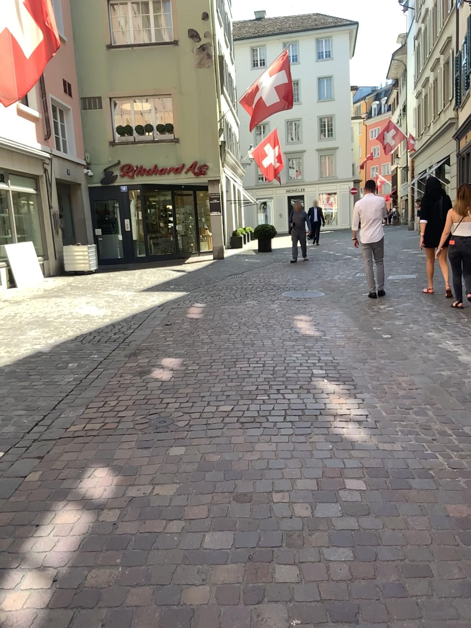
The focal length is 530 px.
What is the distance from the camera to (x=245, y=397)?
3879 millimetres

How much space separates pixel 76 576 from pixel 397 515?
1.36 meters

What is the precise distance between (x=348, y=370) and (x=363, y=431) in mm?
1269

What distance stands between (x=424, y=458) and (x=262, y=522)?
41.4 inches

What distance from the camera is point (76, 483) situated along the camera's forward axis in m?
2.76

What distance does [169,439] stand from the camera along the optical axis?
3.23m

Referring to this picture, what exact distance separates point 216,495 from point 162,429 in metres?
0.95

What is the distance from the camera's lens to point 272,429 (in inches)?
129

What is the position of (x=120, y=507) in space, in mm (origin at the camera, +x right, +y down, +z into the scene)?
(-550, 925, 2486)

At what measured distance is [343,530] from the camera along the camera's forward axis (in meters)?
2.22

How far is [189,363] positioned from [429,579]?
3203 millimetres

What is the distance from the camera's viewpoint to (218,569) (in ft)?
6.57

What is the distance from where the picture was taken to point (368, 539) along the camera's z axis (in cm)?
215

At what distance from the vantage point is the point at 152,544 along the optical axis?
2.18 metres

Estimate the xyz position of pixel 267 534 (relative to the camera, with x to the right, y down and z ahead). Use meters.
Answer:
(0.13, 0.93, 2.21)

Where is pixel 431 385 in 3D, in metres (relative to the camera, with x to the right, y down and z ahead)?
(1.49, 0.56, 4.02)

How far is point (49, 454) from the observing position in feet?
10.4
